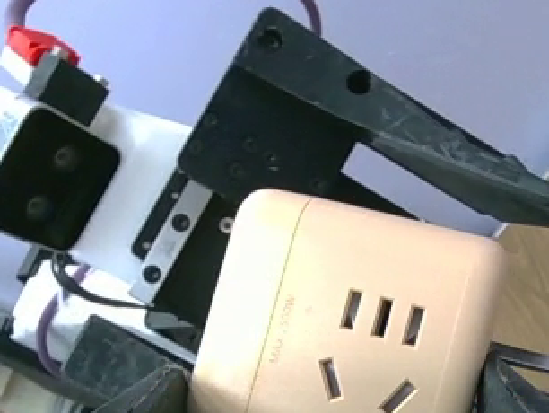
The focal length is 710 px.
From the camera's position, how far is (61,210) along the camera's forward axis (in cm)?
24.8

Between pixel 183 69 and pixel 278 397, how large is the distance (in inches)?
25.79

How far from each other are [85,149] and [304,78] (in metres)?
0.08

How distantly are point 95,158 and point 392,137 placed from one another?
0.10 m

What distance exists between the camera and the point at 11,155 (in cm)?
23.0

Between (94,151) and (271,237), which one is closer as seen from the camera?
(271,237)

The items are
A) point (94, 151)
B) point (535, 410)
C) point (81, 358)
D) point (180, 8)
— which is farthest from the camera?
point (180, 8)

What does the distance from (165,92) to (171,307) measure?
0.55 metres

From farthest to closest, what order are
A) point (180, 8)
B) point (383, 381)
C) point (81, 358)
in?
point (180, 8) → point (81, 358) → point (383, 381)

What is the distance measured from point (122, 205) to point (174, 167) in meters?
0.02

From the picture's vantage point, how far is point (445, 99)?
782 millimetres

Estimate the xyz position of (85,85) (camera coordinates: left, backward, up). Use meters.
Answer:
(0.060, -0.241, 0.038)

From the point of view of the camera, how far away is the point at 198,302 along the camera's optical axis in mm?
258

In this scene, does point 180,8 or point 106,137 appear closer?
point 106,137

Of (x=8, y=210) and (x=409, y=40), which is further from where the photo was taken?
(x=409, y=40)

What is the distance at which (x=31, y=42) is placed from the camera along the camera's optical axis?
0.791 ft

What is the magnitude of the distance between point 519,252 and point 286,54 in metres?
0.58

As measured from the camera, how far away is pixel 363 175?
822mm

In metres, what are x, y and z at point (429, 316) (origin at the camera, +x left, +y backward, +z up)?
(-0.030, -0.134, -0.021)

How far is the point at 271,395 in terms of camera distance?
5.45 inches

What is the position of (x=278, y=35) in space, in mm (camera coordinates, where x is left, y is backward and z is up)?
(-2, -236, 54)

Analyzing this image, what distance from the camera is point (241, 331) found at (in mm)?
144

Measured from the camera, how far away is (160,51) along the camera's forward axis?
0.75 metres
